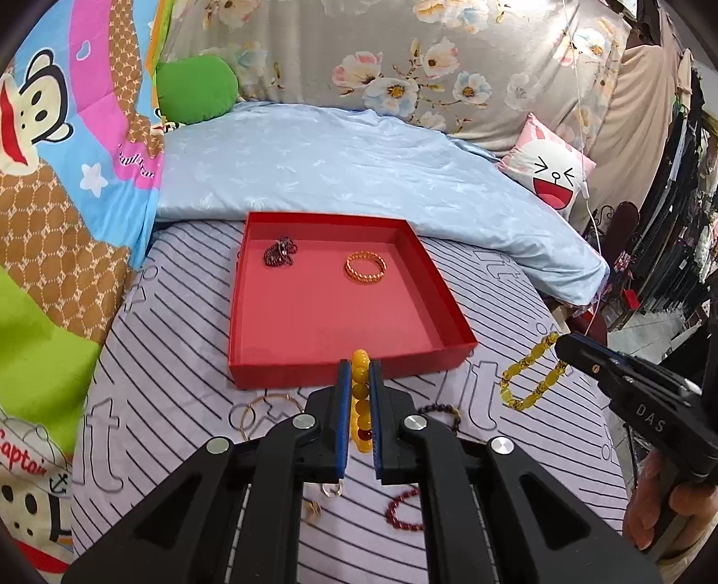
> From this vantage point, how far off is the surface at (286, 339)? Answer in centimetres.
Somewhere near 29.0 centimetres.
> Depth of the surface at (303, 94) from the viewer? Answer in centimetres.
The camera is 89.5 centimetres from the surface at (303, 94).
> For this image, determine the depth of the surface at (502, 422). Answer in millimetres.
That's 266 millimetres.
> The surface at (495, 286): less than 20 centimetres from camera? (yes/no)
No
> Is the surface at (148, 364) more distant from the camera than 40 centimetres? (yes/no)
No
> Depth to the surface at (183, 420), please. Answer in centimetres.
Somewhere near 20.1 centimetres.
